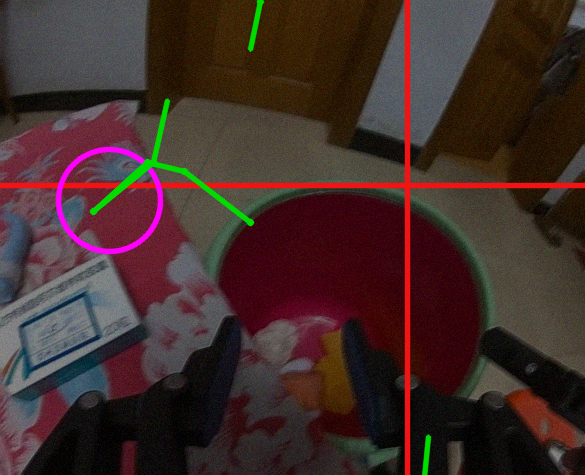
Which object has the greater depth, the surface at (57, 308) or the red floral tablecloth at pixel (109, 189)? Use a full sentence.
Of the surface at (57, 308) and the red floral tablecloth at pixel (109, 189), the more remote from the camera is the red floral tablecloth at pixel (109, 189).
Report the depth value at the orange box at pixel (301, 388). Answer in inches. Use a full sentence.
From the lens, the orange box at pixel (301, 388) is about 12.6 in away.
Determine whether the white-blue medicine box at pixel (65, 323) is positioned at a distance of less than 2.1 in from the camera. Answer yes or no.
No
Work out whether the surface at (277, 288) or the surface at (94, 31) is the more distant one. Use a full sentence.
Between the surface at (94, 31) and the surface at (277, 288), the one that lies farther from the camera is the surface at (94, 31).
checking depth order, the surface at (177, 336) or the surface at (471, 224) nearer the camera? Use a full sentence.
In the comparison between the surface at (177, 336) and the surface at (471, 224), the closer to the camera is the surface at (177, 336).
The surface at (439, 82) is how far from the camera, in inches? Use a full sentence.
From the viewpoint of this photo, the surface at (439, 82) is 40.9 in away.
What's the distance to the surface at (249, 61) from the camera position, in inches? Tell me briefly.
The surface at (249, 61) sits 48.7 in from the camera.
